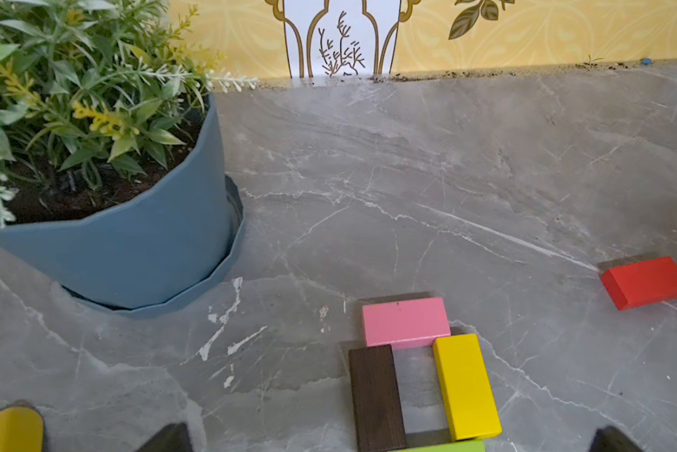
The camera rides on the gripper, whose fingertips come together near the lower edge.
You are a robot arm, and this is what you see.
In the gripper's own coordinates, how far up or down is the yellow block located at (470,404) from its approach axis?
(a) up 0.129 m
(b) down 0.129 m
(b) down 0.129 m
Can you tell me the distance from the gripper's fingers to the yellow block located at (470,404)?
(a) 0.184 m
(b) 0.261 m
(a) 0.184 m
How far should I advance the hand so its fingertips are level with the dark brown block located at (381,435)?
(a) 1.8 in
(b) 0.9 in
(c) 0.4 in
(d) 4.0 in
(d) 4.0 in
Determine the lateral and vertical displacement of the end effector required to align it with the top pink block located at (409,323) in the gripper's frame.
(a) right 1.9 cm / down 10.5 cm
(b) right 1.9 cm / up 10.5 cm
(a) right 1.9 cm / down 10.5 cm
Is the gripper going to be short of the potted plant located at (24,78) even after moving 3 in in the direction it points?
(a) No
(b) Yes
(b) Yes
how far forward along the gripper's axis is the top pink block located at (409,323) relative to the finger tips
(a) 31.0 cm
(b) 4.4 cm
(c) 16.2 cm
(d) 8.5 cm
(c) 16.2 cm
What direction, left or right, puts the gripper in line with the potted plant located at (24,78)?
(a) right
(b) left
(b) left
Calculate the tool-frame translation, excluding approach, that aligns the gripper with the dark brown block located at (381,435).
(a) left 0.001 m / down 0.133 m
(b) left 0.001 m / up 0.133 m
(a) left 0.001 m / down 0.133 m
